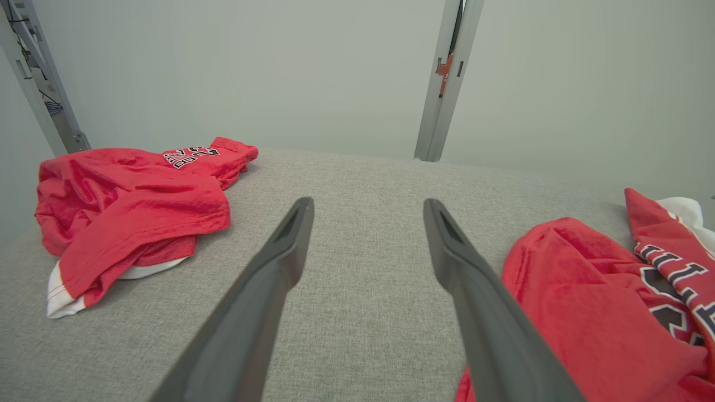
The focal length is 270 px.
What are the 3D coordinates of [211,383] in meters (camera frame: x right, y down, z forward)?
(-0.028, 0.037, 0.051)

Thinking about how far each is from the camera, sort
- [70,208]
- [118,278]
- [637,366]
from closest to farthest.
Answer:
1. [637,366]
2. [118,278]
3. [70,208]

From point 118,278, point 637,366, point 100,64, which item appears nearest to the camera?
point 637,366

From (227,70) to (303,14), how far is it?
0.232m

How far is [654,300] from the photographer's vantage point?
0.667 ft

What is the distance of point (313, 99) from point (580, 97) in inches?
26.44

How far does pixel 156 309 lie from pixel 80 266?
0.068m

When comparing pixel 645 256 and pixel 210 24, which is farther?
pixel 210 24

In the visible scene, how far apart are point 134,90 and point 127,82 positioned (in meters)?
0.025

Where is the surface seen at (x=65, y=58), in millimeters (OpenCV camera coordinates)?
(-751, -343, 648)

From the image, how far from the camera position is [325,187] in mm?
342

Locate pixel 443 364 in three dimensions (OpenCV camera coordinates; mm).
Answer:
(58, 116, 179)

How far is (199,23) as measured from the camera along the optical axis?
607mm

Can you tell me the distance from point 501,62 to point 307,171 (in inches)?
21.79

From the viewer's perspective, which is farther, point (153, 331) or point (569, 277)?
point (569, 277)

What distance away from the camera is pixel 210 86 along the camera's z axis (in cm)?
68.2

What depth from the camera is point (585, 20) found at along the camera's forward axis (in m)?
0.575

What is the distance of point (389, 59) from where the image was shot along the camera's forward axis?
0.636 meters

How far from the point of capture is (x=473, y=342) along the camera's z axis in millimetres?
62

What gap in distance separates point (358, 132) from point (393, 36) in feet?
0.797

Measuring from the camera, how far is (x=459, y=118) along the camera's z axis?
0.706m

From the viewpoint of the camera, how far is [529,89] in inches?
25.92

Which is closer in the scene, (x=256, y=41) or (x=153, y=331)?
(x=153, y=331)
